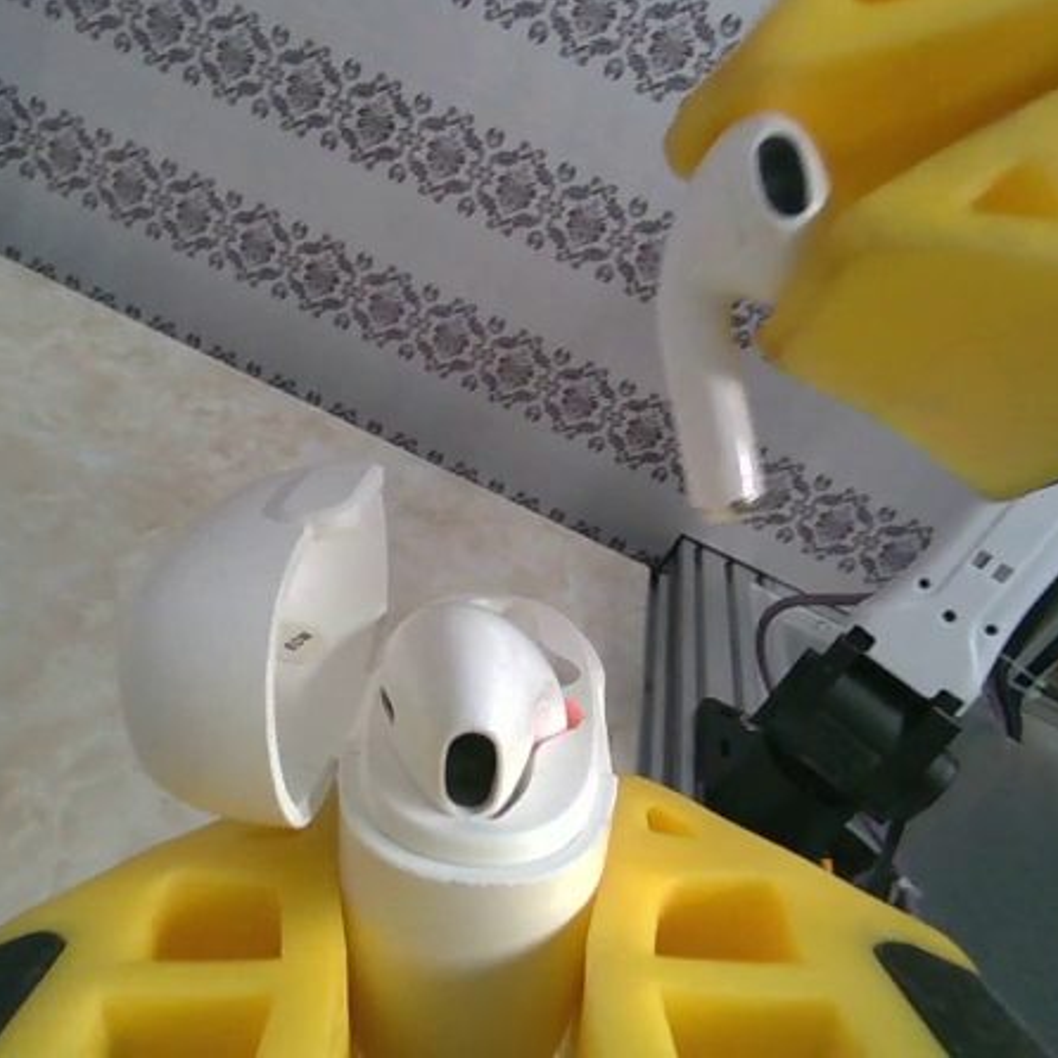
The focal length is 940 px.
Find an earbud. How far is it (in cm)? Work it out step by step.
Position in the image: (719, 359)
Edge pixels: (687, 491), (769, 114)
Span in pixels = sqrt((769 - 687)**2 + (491 - 114)**2) = 386 px
Physical span ~ 3.1 cm
Distance from the camera = focal length * physical span / span in pixels = 940 * 3.1 / 386 = 7.5 cm
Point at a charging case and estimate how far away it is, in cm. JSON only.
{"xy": [466, 845], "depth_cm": 6.3}
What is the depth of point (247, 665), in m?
0.062
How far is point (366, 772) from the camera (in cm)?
6.6
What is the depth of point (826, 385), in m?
0.081
